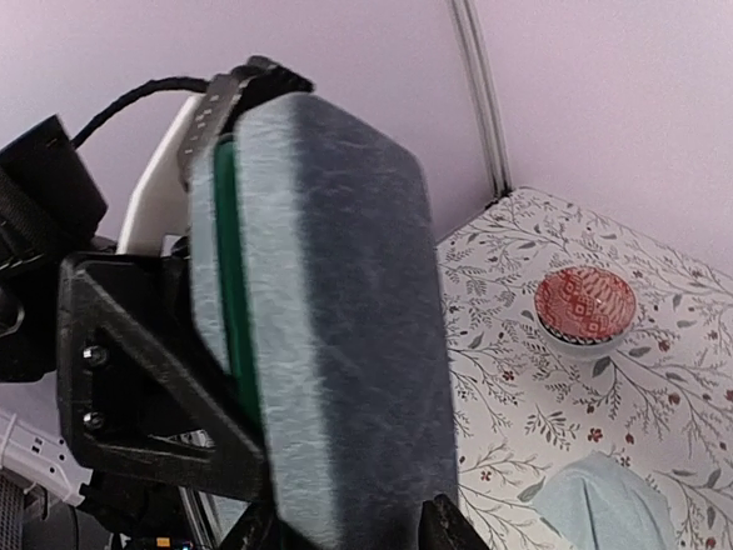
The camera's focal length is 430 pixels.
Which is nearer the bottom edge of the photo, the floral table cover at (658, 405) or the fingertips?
the fingertips
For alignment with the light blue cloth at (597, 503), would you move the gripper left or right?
right
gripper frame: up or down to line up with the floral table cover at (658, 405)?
down
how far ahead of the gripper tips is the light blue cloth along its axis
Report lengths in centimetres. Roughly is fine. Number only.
15
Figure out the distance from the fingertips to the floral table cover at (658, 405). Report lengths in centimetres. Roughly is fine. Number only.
44
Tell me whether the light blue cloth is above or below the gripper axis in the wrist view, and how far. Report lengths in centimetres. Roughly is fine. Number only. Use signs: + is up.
-23
